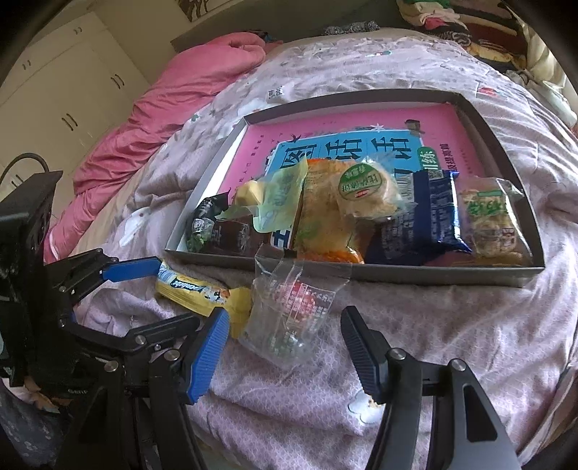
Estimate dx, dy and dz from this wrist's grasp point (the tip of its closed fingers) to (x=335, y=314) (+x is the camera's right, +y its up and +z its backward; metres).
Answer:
(0.031, -0.003, -0.009)

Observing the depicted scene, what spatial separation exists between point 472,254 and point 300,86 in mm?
438

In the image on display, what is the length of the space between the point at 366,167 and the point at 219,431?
0.661 ft

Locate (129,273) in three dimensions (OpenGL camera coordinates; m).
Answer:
(-0.143, -0.018, -0.166)

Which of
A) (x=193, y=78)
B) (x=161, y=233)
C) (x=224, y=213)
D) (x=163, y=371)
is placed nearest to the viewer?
(x=163, y=371)

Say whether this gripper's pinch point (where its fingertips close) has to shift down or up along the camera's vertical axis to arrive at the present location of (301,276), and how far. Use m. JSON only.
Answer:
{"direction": "up", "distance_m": 0.024}

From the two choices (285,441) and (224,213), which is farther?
(224,213)

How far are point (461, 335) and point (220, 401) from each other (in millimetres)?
171

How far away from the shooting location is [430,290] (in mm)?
111

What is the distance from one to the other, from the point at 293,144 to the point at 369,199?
17.1 cm

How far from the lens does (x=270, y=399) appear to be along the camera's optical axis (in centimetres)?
11.6

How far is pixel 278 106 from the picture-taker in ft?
0.841

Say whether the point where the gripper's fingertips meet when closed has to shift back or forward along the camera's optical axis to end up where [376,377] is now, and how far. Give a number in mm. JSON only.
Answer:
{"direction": "back", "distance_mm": 62}

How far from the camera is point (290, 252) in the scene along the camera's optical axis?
0.138m

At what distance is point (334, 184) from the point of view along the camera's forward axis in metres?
0.129

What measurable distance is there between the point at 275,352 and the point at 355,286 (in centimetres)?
6.2

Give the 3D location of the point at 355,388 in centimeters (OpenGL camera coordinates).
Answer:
(4.3, -8.4, -11.5)

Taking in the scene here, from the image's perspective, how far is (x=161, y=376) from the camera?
0.197ft

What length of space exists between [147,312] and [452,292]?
0.235 m

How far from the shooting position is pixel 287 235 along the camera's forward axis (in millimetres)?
151

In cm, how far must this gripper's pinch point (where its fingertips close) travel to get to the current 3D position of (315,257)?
3.8

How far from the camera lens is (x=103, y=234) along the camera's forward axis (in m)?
0.413

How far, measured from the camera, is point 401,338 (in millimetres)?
119

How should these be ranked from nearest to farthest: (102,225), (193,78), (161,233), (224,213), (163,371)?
1. (163,371)
2. (224,213)
3. (161,233)
4. (102,225)
5. (193,78)

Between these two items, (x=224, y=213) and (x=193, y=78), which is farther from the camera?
(x=193, y=78)

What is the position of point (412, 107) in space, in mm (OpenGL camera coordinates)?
(153, 177, -194)

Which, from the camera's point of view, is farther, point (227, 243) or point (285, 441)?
point (227, 243)
